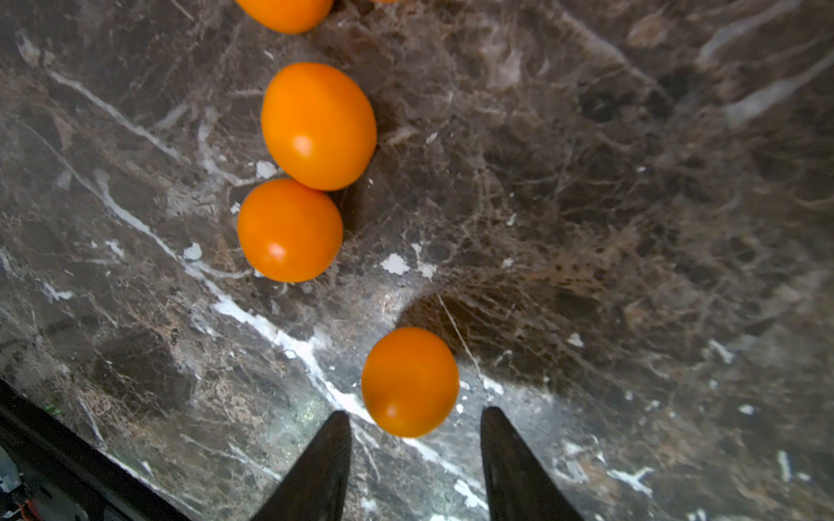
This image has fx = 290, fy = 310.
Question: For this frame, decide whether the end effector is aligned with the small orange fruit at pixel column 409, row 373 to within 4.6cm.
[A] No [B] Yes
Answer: B

